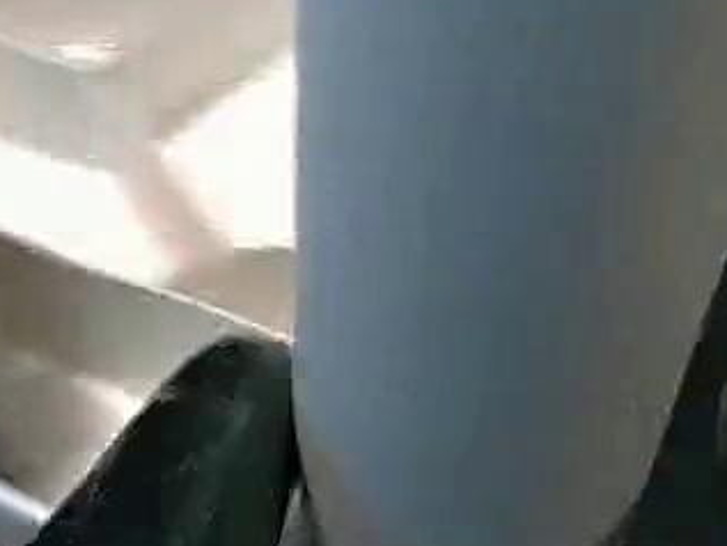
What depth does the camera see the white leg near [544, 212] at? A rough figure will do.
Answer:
6 cm
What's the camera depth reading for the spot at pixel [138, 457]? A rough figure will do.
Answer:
7 cm
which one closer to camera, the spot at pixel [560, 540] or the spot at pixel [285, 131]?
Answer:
The spot at pixel [560, 540]
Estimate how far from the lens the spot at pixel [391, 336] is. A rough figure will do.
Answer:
7 cm
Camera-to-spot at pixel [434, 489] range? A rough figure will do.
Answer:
8 cm
